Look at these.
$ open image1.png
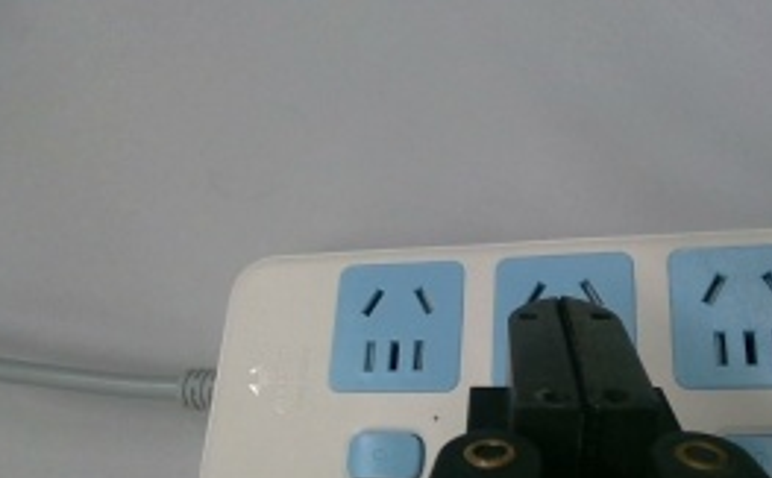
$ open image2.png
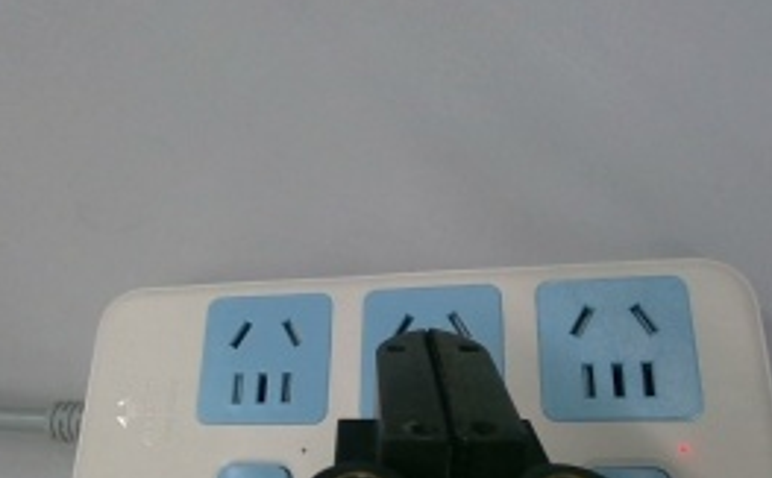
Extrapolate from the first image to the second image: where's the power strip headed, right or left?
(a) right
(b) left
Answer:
b
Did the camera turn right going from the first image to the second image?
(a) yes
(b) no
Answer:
a
